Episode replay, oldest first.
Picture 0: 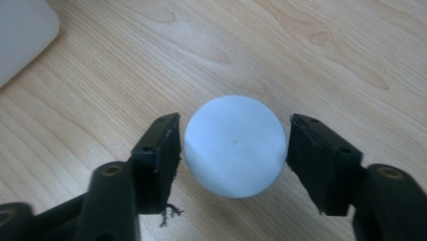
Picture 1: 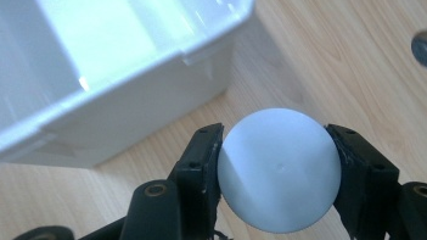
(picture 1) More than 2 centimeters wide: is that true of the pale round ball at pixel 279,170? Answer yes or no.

yes

